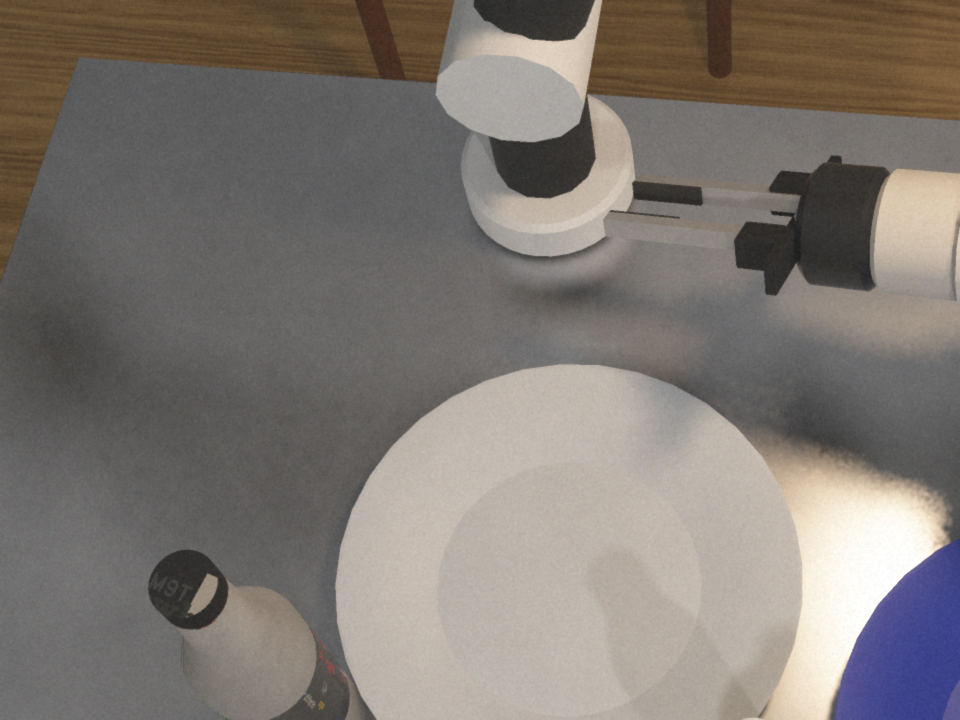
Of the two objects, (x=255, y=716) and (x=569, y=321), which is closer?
(x=255, y=716)

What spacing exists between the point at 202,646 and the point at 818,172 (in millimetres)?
370

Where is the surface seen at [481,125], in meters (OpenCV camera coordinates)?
(0.001, -0.127, 0.892)

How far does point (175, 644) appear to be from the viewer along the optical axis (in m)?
0.921

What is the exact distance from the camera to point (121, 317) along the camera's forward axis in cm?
102.1

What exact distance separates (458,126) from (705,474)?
0.290 metres

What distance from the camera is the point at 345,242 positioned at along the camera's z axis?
102.2cm

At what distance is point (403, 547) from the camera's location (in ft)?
3.003

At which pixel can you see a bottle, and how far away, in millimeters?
[249,647], 731 millimeters

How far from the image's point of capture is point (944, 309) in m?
0.945

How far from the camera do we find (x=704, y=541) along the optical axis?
35.33 inches

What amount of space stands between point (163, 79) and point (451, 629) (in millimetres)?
438

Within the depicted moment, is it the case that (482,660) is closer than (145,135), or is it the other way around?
(482,660)

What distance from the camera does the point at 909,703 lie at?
0.840 m

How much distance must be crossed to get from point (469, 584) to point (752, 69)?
1.207 metres

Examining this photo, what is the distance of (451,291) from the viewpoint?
996 millimetres

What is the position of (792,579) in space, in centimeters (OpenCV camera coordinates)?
(16.5, 11.6, 86.6)

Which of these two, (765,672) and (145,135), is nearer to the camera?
(765,672)
